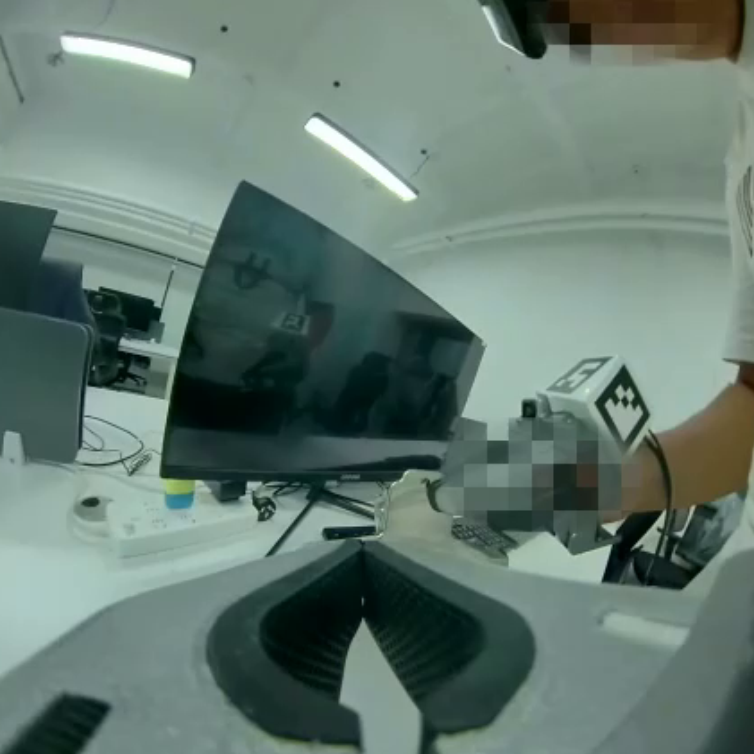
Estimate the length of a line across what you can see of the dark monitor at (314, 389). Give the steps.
Real size ≈ 36.6 cm
Endpoints: (281, 479), (366, 252)
Size in the image = √((366 - 281)² + (479 - 252)²) = 242 px
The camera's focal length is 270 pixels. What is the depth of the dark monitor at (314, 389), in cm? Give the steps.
Distance from the camera = focal length × real size / size in the image = 270 × 36.6 / 242 = 40.8 cm
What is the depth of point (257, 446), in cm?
36.2
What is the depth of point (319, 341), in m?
0.37
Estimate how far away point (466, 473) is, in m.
0.20
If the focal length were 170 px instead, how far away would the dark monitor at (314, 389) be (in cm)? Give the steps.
Distance from the camera = focal length × real size / size in the image = 170 × 36.6 / 242 = 25.7 cm
